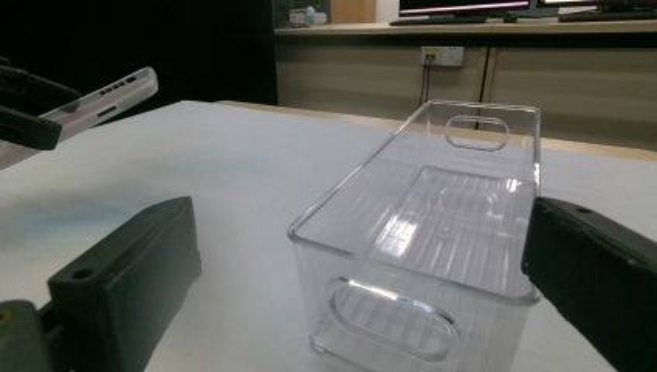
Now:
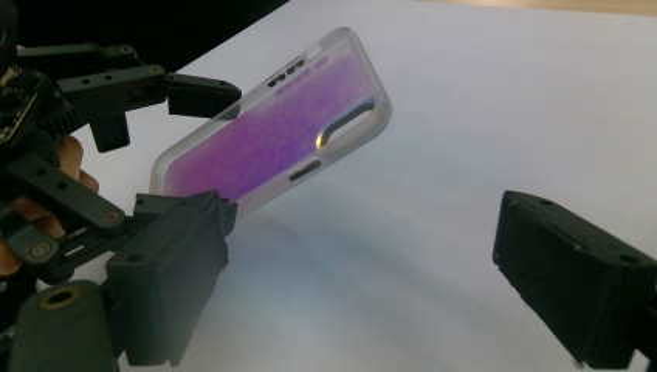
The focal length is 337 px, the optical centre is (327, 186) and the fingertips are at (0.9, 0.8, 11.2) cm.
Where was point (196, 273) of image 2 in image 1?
[43, 138]
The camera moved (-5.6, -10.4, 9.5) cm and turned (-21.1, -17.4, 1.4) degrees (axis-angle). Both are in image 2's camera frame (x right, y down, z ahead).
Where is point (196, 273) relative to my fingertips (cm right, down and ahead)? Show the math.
Same point in image 1: (43, 138)
Lens distortion: small
Corrected for the turn = (43, 138) rotated by (21.1, 17.4, -1.4) degrees = (164, 26)
Disparity in y = 26 - 273 = -247 px
Pixels from centre = 26 - 186 = -160 px
Depth = (focal length · move down - pixels from centre · move ahead) / disparity = (337 · (-10.4) - (-160) · 9.5) / (-247) = (-3504.8 - (-1520)) / (-247) = -1984.8 / (-247) = 8.0 cm
Right of the camera = (x - centre x) · depth / focal length = (196 - 327) · 8.0 / 337 = -3.1 cm
Down from the camera = (y - centre y) · depth / focal length = (273 - 186) · 8.0 / 337 = 2.1 cm
Offset = (right, down, depth) - fingertips = (-3.1, 2.1, 8.0) - (0.9, 0.8, 11.2) = (-4.0, 1.3, -3.2) cm
Between the fingers? maybe
